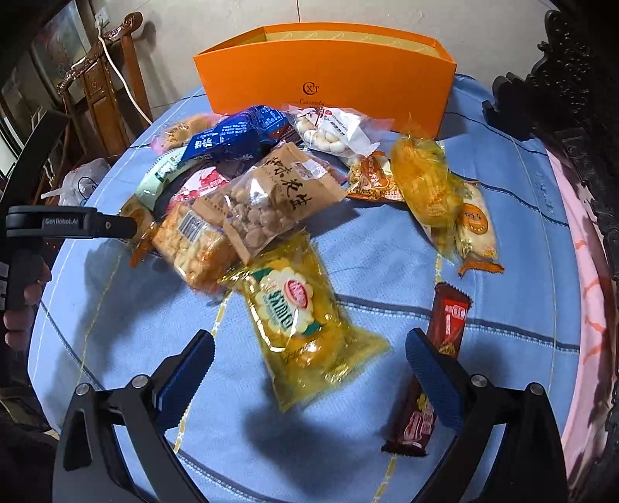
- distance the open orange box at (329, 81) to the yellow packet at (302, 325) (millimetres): 261
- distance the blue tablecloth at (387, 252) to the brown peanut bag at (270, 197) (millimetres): 100
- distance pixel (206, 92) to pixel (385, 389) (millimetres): 420
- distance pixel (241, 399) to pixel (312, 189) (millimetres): 160
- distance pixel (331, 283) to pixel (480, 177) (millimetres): 220
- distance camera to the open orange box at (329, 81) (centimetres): 21.5
